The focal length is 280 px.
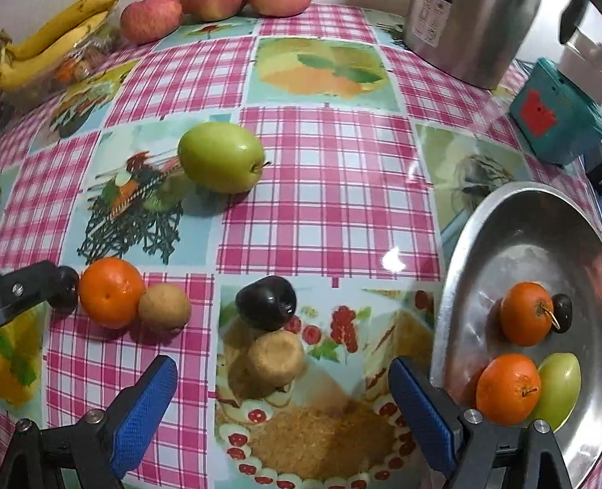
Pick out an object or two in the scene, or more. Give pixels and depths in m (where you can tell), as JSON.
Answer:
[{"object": "metal bowl", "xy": [523, 224]}, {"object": "brown fruit", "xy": [164, 308], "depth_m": 0.109}, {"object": "worktop", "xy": [328, 206], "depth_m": 0.152}, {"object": "tan round fruit", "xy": [276, 358], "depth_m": 0.103}]

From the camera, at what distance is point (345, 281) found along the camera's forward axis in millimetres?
137

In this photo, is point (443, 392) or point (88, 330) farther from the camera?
point (88, 330)

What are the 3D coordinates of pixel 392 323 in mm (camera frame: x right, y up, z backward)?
(46, -38, -130)

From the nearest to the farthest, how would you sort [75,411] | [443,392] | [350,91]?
1. [443,392]
2. [75,411]
3. [350,91]

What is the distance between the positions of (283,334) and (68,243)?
161 mm

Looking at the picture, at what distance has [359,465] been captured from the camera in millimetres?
104

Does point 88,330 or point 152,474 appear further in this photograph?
point 88,330

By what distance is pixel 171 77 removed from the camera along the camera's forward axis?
0.195 metres

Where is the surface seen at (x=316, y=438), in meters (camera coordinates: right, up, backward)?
(0.009, -0.091, -0.109)

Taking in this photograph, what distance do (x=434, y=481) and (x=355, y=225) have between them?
0.437ft

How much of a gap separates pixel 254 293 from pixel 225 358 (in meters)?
0.039

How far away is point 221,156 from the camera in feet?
0.411

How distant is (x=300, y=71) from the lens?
7.67 inches

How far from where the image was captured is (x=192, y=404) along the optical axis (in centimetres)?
11.3

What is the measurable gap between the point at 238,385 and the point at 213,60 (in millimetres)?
254

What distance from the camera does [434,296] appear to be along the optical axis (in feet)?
0.446

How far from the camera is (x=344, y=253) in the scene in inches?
5.61
